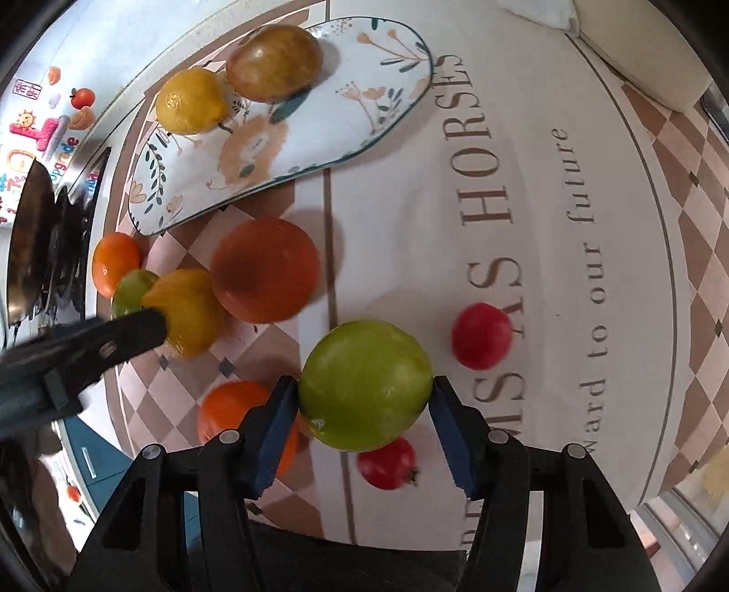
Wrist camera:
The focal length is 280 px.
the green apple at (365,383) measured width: 1.8 inches
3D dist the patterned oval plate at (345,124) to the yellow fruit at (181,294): 5.4 inches
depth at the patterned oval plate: 5.6 inches
